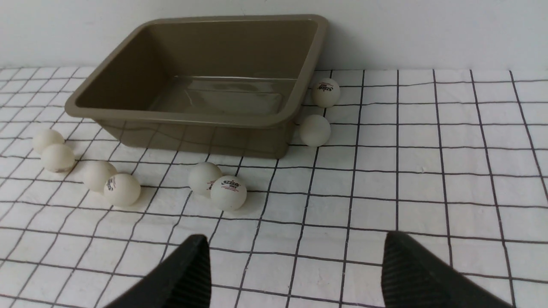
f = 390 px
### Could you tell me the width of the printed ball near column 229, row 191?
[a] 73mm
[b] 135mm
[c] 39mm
[c]

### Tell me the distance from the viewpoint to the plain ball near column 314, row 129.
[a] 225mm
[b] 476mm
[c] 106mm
[b]

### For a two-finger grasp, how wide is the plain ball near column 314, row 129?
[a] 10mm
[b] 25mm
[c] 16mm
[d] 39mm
[d]

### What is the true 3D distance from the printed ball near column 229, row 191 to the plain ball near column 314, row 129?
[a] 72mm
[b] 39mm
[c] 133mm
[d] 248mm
[c]

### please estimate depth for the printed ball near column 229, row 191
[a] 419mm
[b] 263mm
[a]

